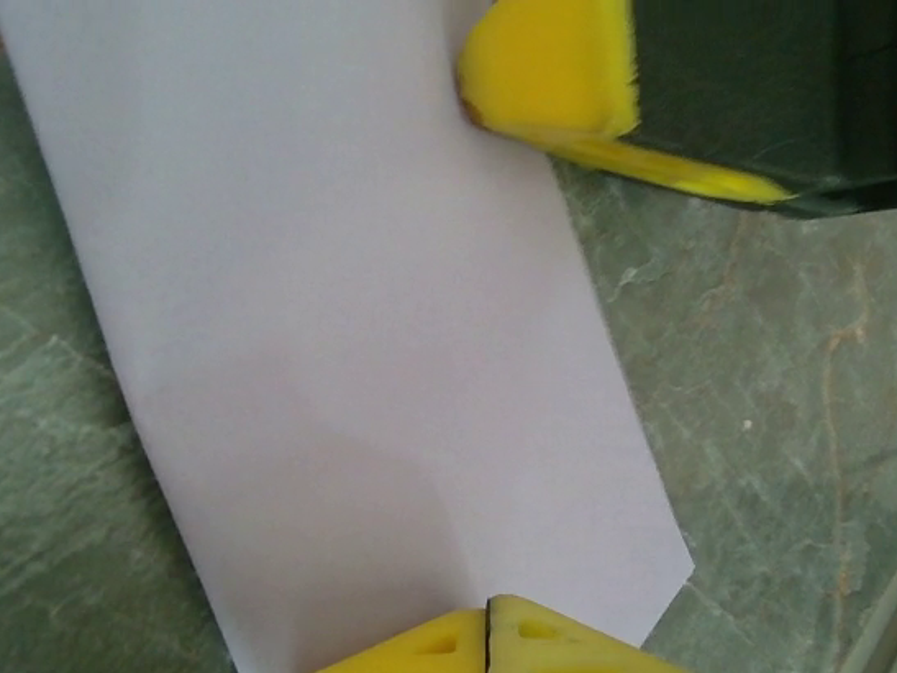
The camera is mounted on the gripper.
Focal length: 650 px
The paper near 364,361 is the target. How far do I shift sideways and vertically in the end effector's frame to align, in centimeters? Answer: Left 2.1 cm / up 3.2 cm
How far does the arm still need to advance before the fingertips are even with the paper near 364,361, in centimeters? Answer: About 2.5 cm
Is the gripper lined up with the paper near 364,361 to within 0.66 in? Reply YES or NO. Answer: NO
